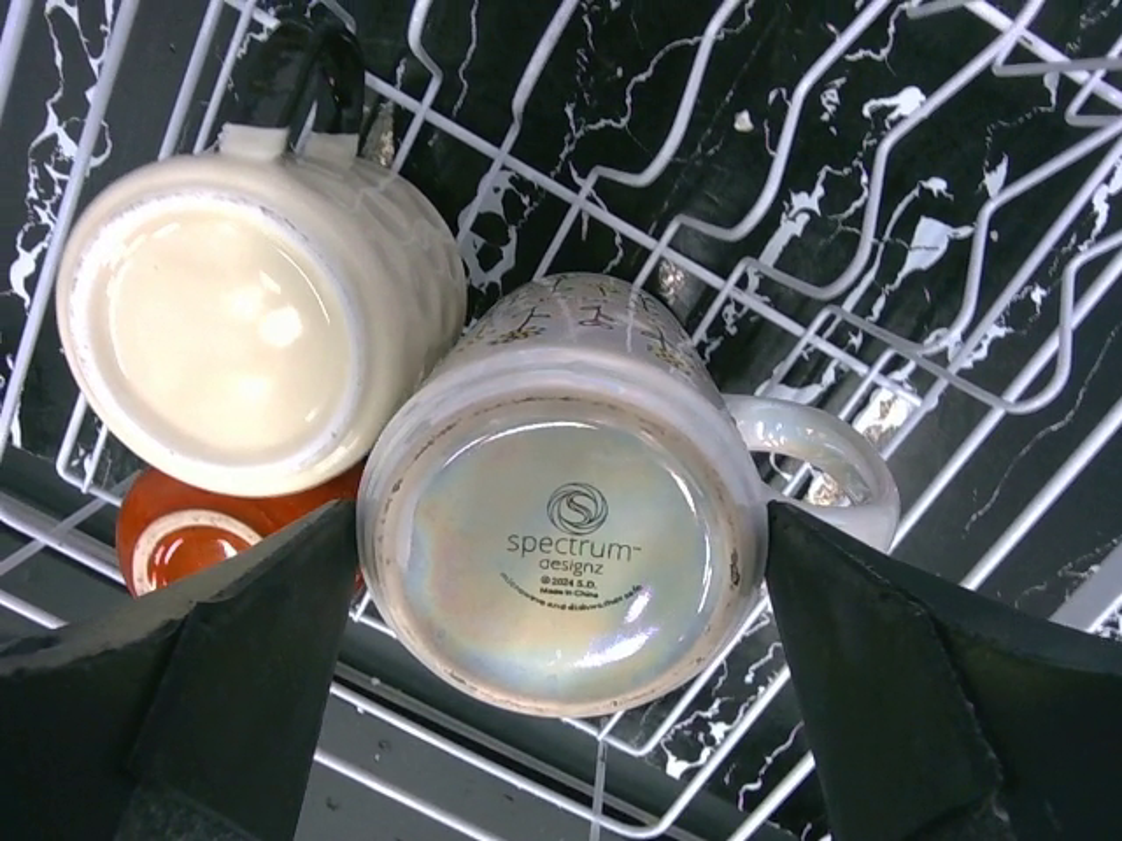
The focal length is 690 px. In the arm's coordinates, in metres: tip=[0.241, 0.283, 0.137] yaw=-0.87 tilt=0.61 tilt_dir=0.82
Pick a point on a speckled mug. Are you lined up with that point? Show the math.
Speckled mug: pixel (561, 544)
Where the gripper would land if it went straight down: (559, 517)
Gap right in the picture ≈ 0.002 m
Gap up in the picture ≈ 0.001 m
Picture right, in the arm's axes = (cos(yaw), sin(yaw)) = (cos(-0.87), sin(-0.87)) = (0.645, -0.764)
Picture up, in the arm's axes = (-sin(yaw), cos(yaw)) = (0.764, 0.645)
Move = gap right · picture right + gap up · picture up = 0.002 · (0.645, -0.764) + 0.001 · (0.764, 0.645) = (0.002, -0.001) m
Goal = tip + move = (0.241, 0.283) + (0.002, -0.001) = (0.243, 0.282) m
Length of the move = √(0.002² + (-0.001)²) = 0.002 m
Lined up (within 0.02 m)? 0.002 < 0.02, so yes
